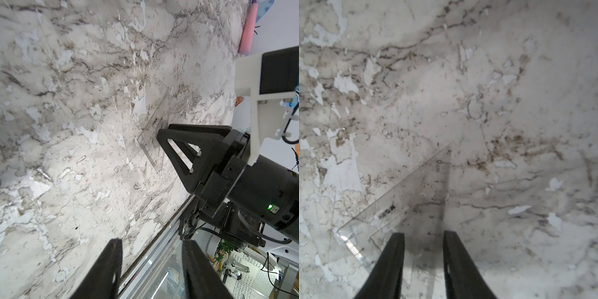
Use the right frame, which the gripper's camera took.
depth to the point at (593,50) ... 0.09m
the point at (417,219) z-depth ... 0.10m
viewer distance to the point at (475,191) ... 0.10m
